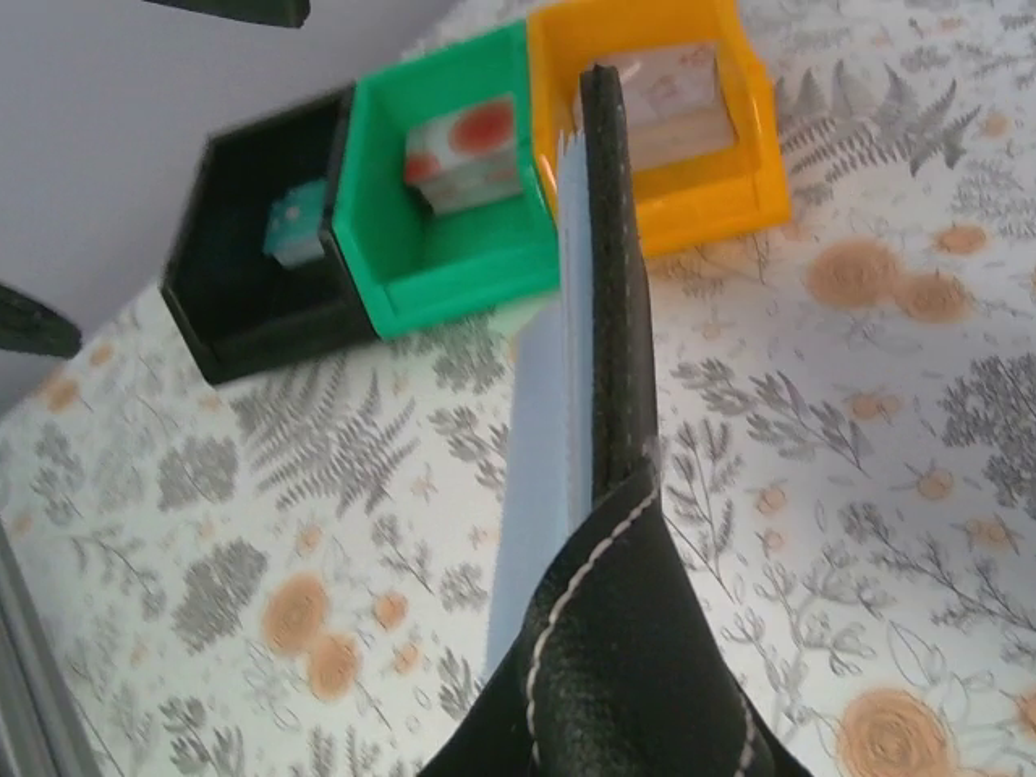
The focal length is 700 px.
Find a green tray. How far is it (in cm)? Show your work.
Pixel: (444, 279)
Edges: (330, 216), (532, 157)
Span in pixels = √((532 − 330)² + (216 − 157)²) = 210 px
Real span ≈ 12.0 cm
Distance from the camera = focal length × real span ÷ span in pixels = 700 × 12.0 ÷ 210 = 40.0 cm
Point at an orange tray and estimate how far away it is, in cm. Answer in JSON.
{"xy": [711, 198], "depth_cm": 35.9}
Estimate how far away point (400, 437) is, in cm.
40.0
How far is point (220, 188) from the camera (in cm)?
47.5
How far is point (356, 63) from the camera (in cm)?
63.1
